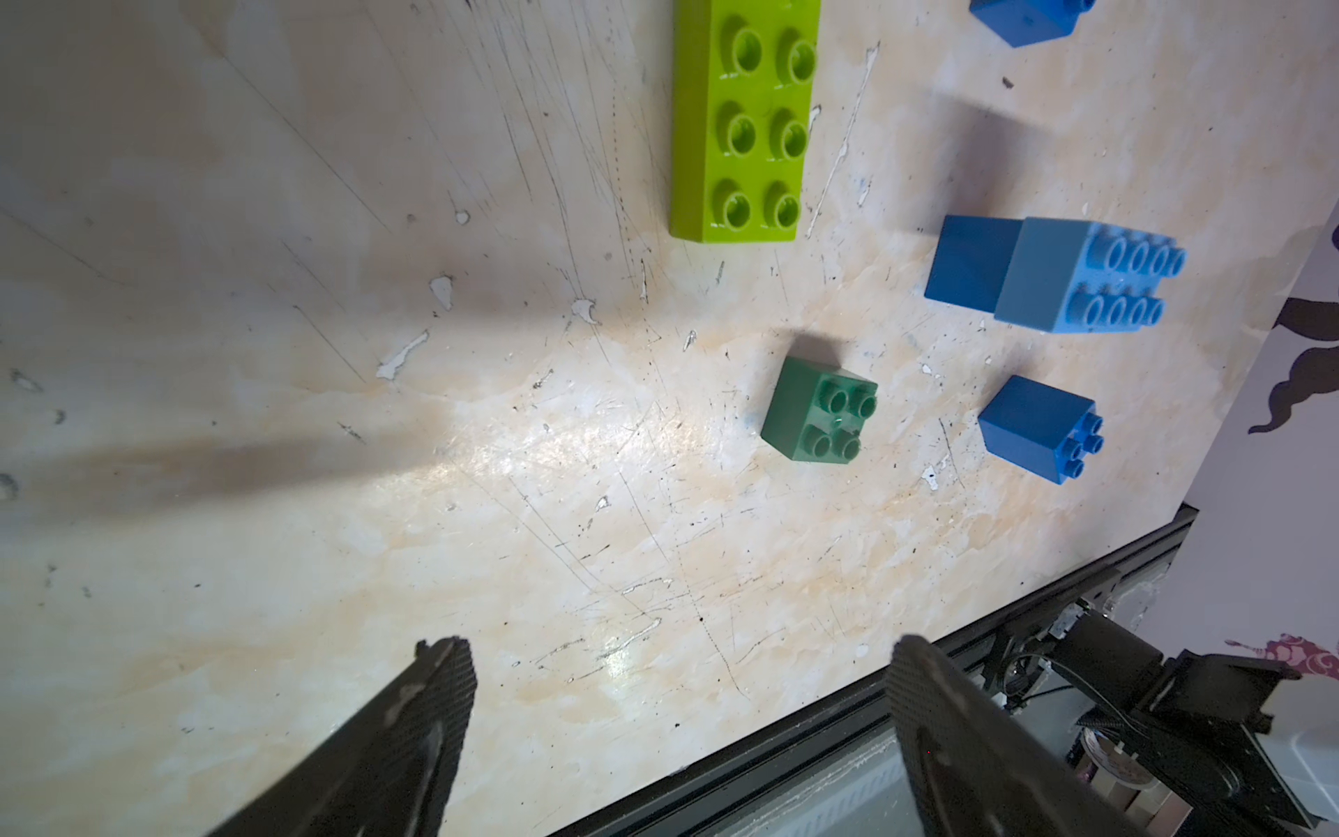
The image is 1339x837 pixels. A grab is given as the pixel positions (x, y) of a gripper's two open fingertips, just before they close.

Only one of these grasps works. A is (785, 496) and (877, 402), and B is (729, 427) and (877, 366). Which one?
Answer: B

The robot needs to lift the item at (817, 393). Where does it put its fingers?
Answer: [[743, 466], [870, 356]]

